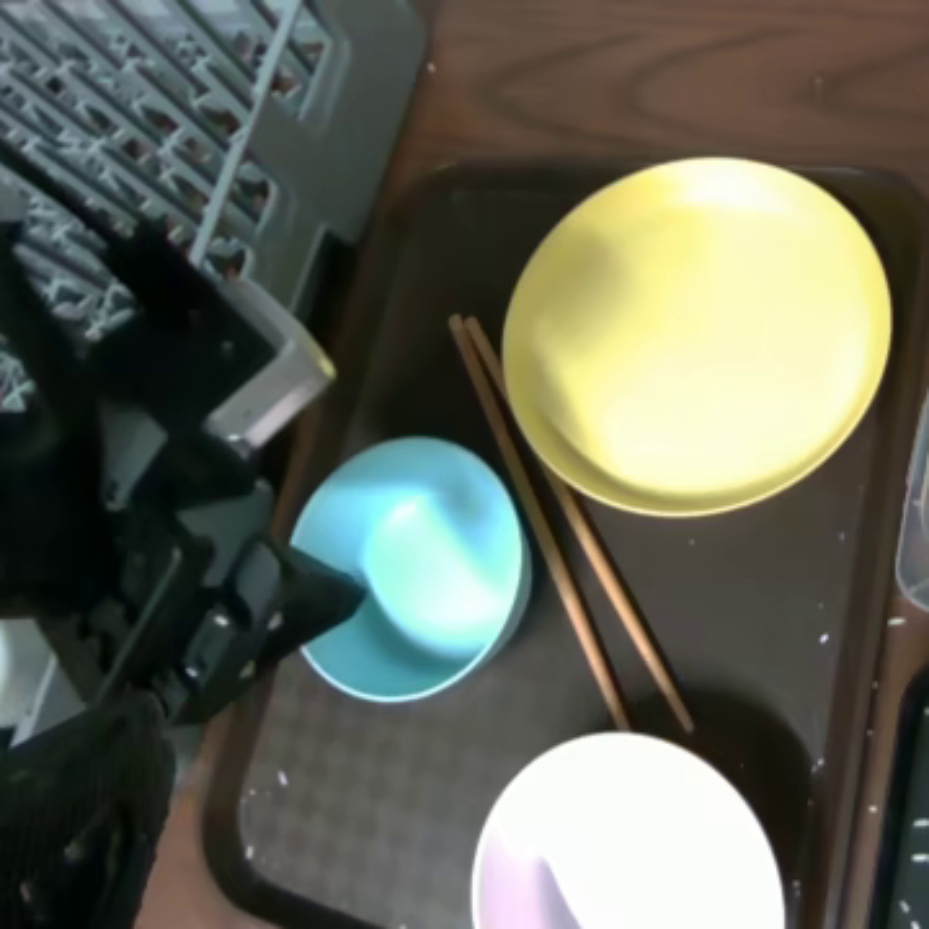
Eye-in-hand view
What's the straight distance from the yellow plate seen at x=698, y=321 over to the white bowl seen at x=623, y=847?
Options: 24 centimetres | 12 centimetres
24 centimetres
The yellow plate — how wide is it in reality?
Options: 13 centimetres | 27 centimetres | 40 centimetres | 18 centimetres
18 centimetres
